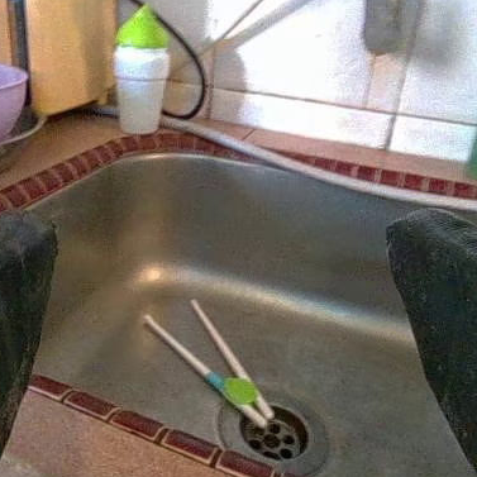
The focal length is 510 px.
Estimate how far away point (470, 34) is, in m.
0.447
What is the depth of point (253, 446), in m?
0.365
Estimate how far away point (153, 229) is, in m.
0.500
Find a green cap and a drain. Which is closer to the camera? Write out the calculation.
Green cap: pixel (142, 32), depth: about 46.2 cm
Drain: pixel (294, 446), depth: about 36.6 cm
Compare the depths: 36.6 < 46.2
Closer to the camera: drain
